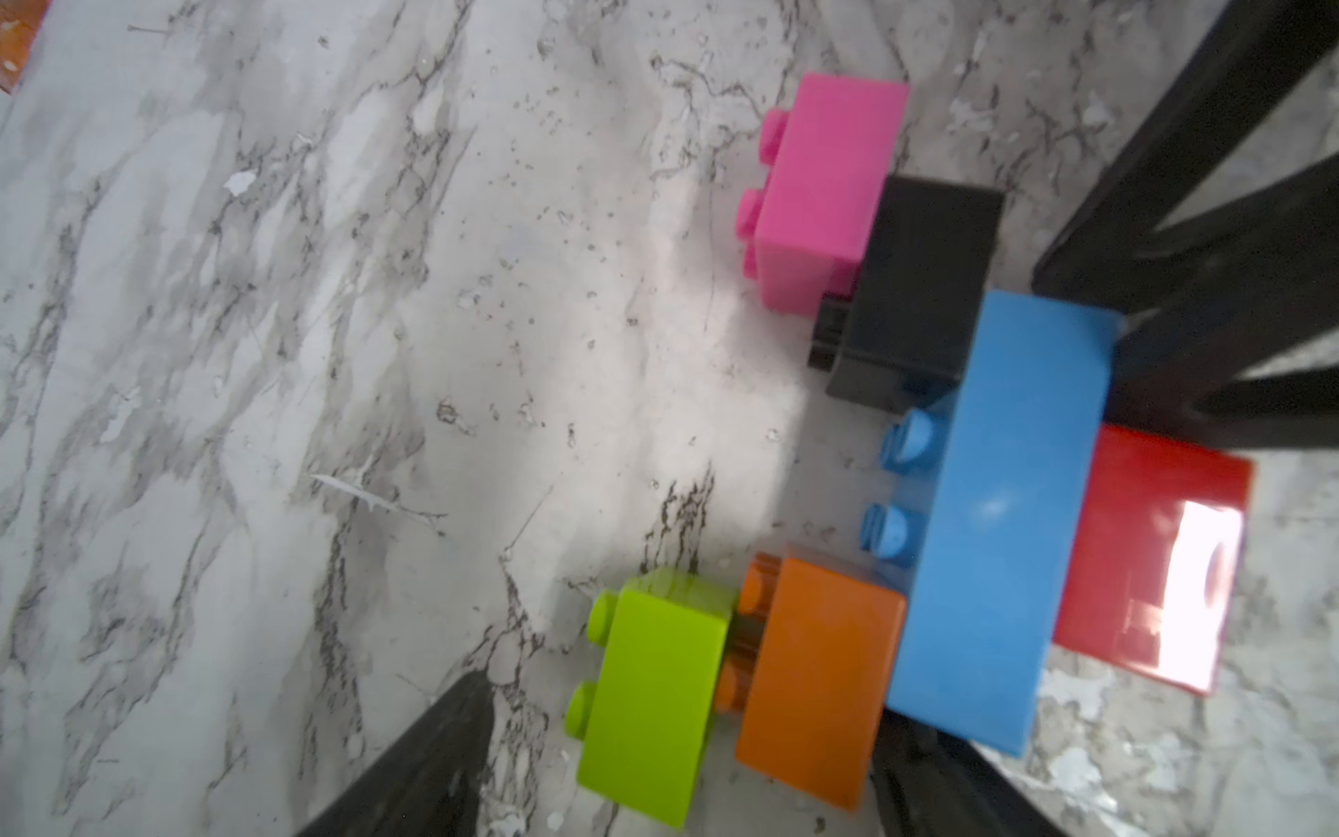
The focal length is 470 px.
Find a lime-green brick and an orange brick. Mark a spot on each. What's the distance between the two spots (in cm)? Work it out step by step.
Lime-green brick: pixel (662, 623), depth ~ 8.1 cm
Orange brick: pixel (834, 614), depth ~ 7.5 cm
Gap in the image plane ~ 2.8 cm
Depth gap = 8.1 - 7.5 = 0.6 cm
Total distance = sqrt(gap in the image plane**2 + depth gap**2) = sqrt(2.8**2 + 0.6**2) = 2.9 cm
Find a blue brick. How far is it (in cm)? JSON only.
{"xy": [987, 495], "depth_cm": 7.2}
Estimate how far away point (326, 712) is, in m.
0.128
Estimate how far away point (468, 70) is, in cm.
14.6
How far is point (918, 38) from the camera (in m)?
0.117
